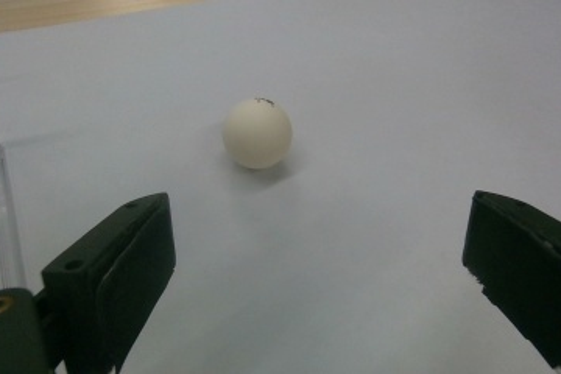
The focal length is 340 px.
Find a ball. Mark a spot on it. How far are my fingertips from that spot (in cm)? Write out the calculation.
Where the fingertips would meet: at (316, 206), depth ≈ 11.2 cm
Ball: at (257, 134), depth ≈ 17.7 cm
Forward = object depth − fingertip depth = 17.7 − 11.2 = 6.5 cm
Right of the fingertips ≈ -2.4 cm
Down from the fingertips ≈ -3.4 cm
Total distance = √(forward² + right² + down²) = √(6.5² + (-2.4)² + (-3.4)²) = 7.7 cm
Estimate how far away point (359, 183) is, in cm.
20.5
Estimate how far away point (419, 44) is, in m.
0.31
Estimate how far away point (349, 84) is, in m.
0.26
